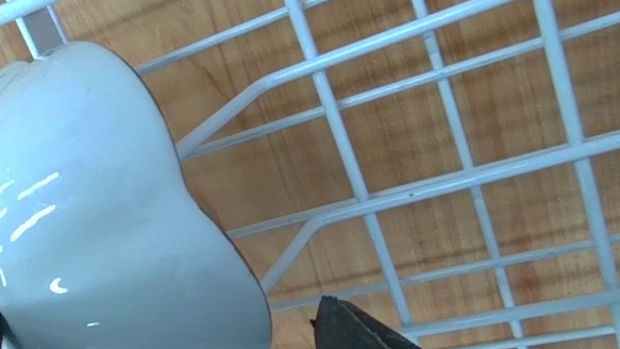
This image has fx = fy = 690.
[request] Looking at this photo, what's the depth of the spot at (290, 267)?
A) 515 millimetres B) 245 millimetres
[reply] B
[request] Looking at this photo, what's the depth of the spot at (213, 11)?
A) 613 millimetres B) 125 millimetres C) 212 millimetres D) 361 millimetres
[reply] C
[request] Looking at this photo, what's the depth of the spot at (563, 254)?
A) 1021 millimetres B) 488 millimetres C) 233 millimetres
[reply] C
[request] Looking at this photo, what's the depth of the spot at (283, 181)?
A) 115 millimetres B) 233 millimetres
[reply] B
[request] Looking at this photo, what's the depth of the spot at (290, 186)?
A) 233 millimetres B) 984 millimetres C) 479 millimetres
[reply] A
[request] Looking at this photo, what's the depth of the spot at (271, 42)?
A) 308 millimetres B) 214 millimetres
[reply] B
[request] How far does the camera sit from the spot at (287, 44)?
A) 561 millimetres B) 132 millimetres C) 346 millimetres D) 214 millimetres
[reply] D
